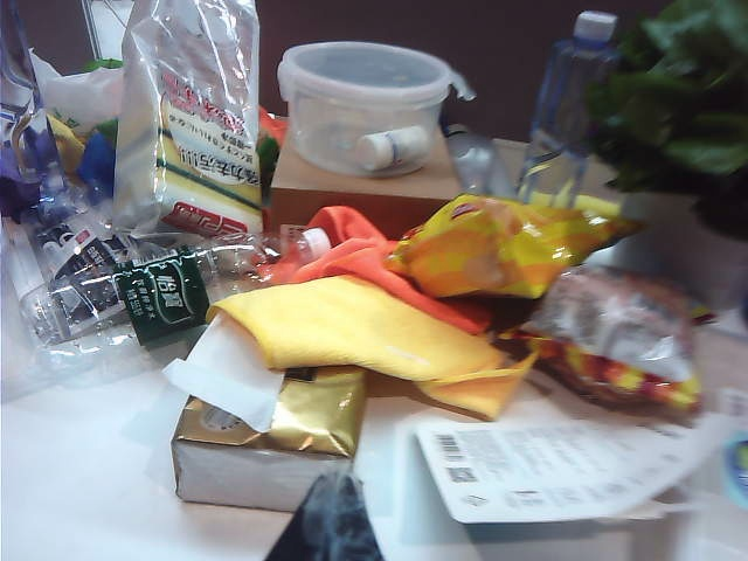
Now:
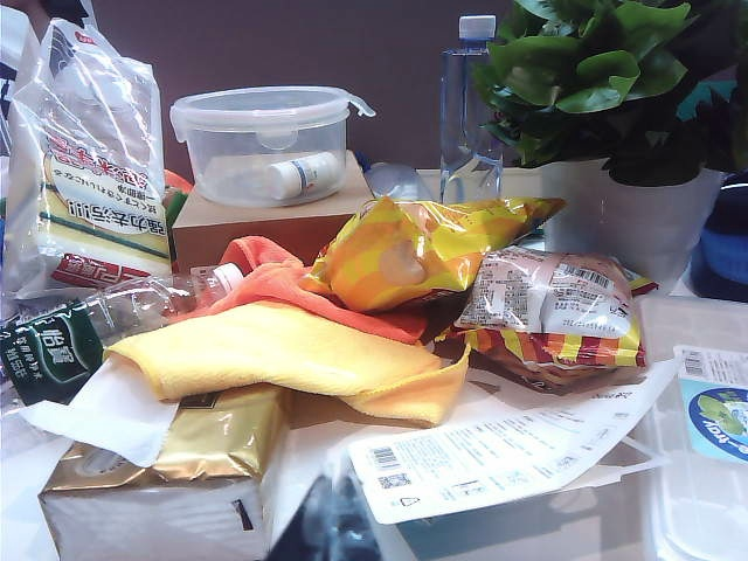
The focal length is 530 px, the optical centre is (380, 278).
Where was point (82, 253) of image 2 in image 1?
[191, 202]
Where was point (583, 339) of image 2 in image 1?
[644, 374]
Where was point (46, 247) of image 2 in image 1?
[162, 194]
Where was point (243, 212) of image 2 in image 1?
[335, 178]
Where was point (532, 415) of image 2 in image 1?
[582, 427]
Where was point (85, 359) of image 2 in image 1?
[191, 304]
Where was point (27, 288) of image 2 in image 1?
[141, 228]
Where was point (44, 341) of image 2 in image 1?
[159, 286]
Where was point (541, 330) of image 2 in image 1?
[605, 355]
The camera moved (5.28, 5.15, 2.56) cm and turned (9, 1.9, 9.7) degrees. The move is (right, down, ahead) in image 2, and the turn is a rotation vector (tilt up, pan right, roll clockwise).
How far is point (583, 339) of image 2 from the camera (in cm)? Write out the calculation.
Match in image 1: (644, 374)
Lens distortion: small
With the camera's turn undone = (644, 374) rotated by (-9, -1.9, -9.7) degrees = (651, 414)
Disparity in y = 414 - 339 = 75 px
Pixels from centre = 414 - 278 = 136 px
Depth = (focal length * move down - pixels from centre * move ahead) / disparity = (530 * 5.15 - 136 * 2.56) / 75 = (2729.5 - 348.16) / 75 = 2381.34 / 75 = 31.8 cm
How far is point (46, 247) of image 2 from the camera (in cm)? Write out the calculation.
Match in image 1: (162, 194)
Lens distortion: small
With the camera's turn undone = (162, 194) rotated by (-9, -1.9, -9.7) degrees = (139, 317)
Disparity in x = 139 - 46 = 93 px
Pixels from centre = 139 - 380 = -241 px
Depth = (focal length * move right - pixels from centre * move ahead) / disparity = (530 * 5.28 - (-241) * 2.56) / 93 = (2798.4 - (-616.96)) / 93 = 3415.36 / 93 = 36.7 cm
